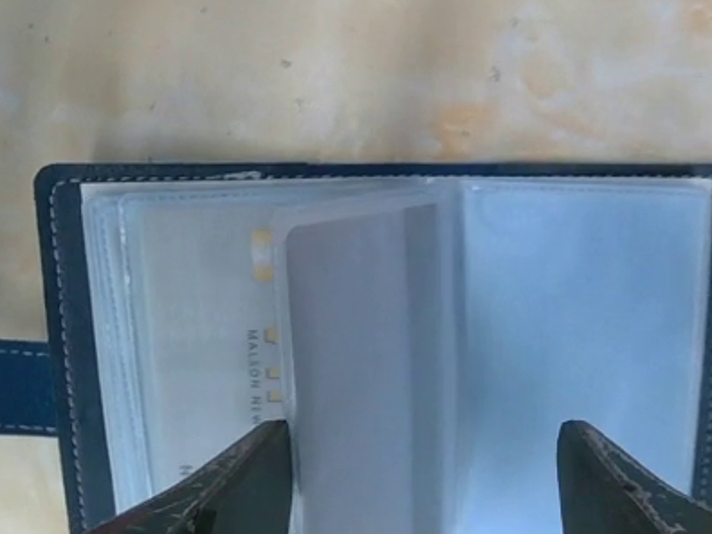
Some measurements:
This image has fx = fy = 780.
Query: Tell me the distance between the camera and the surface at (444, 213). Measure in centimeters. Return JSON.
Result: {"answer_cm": 17.9}
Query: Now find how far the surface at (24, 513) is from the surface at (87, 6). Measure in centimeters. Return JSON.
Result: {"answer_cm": 12.8}
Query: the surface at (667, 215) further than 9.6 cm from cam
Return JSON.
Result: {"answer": true}
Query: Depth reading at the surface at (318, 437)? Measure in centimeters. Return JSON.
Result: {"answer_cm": 14.8}
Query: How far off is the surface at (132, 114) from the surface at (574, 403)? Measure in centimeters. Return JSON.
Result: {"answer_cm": 12.6}
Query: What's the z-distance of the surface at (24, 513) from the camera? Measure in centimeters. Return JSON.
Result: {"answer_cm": 21.1}
